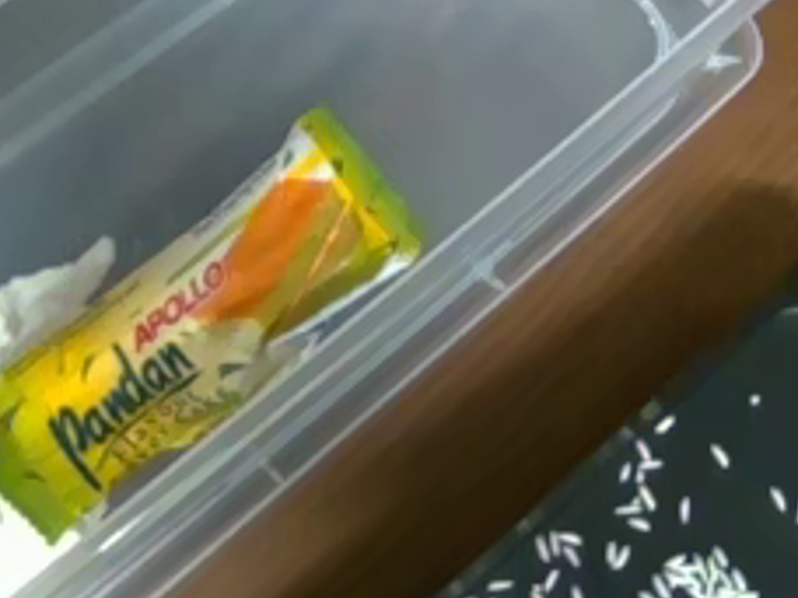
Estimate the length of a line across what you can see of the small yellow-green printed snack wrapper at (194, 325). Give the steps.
Actual size ≈ 13.0 cm
Opposite edges: (0, 484), (377, 176)
Apparent size = √((377 − 0)² + (484 − 176)²) = 487 px
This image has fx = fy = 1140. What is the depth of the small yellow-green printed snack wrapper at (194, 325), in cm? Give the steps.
Depth = focal length × actual size ÷ apparent size = 1140 × 13.0 ÷ 487 = 30.4 cm
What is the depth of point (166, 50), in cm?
35.9
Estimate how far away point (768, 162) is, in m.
0.357
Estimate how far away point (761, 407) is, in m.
0.321
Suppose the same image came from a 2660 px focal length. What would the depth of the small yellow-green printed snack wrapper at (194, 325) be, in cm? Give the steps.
Depth = focal length × actual size ÷ apparent size = 2660 × 13.0 ÷ 487 = 71.0 cm
